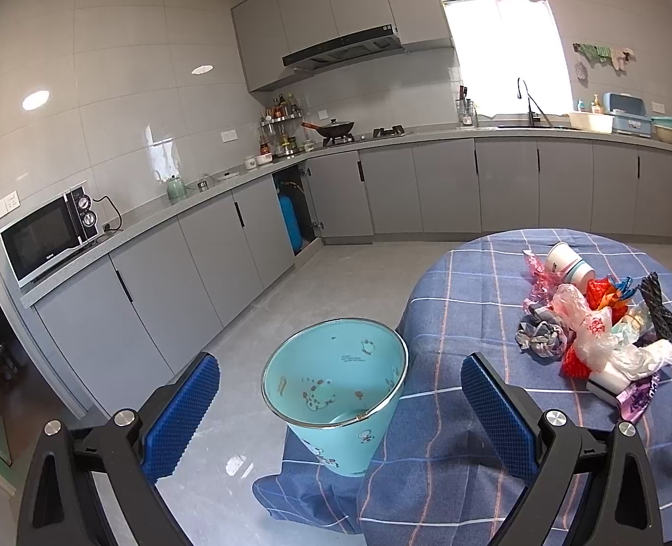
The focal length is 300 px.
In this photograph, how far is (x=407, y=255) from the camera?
6.720 feet

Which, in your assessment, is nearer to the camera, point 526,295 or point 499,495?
point 499,495

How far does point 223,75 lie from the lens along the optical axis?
2015mm

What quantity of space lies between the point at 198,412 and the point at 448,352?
34.2 cm

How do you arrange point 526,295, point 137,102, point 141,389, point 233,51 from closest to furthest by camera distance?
point 526,295, point 141,389, point 137,102, point 233,51

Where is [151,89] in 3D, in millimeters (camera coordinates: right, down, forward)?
(-1264, -1248, 1470)

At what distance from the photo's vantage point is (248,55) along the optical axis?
6.908 ft

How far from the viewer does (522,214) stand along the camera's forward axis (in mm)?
1723

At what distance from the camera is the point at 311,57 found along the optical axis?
6.074 feet

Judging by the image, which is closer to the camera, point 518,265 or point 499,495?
point 499,495

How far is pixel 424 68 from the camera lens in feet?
6.41

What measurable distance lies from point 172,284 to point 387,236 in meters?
1.57

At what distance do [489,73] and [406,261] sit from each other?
1695 millimetres

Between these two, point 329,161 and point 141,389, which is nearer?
point 141,389

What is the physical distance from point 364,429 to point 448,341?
0.16 metres

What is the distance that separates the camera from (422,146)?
5.896 feet

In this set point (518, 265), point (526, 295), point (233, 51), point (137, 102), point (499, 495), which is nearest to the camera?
point (499, 495)

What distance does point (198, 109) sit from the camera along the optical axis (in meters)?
1.86

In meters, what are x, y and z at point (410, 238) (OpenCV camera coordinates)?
(0.555, -0.258, 2.190)

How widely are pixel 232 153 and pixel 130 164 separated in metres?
0.94

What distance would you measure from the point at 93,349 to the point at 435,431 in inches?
47.80

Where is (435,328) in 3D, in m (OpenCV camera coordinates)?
(0.144, 0.080, 0.413)

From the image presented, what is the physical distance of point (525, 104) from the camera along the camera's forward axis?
5.739ft
